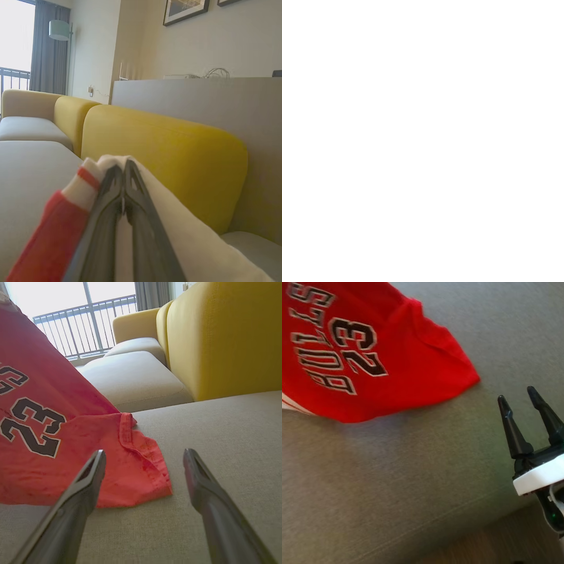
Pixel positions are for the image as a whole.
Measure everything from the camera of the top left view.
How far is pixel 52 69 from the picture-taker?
2.717m

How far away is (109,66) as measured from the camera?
165.6 centimetres

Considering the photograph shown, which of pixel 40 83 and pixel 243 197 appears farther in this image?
pixel 40 83

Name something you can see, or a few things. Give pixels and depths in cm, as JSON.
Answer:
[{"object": "yellow backrest", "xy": [164, 149], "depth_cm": 70.8}]

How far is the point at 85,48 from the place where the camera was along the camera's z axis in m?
2.133

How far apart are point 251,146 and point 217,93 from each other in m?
0.261

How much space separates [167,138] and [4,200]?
589mm

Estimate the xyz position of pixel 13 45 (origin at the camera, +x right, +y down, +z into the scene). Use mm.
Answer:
(-1825, -1384, 2497)

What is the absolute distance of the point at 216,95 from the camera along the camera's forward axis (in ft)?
2.775

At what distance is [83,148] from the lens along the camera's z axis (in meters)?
1.333

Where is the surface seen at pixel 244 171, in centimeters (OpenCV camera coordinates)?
(35.5, 10.3, 70.2)

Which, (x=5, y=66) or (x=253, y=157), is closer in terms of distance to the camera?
(x=253, y=157)

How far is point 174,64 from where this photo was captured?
4.578ft

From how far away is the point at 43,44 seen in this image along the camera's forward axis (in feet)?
8.512

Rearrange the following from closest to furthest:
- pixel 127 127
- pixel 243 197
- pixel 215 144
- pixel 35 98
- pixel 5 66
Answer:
pixel 215 144
pixel 243 197
pixel 127 127
pixel 35 98
pixel 5 66

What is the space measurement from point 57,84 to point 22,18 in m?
1.045

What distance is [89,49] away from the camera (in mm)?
2032

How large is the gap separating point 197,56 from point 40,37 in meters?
2.428
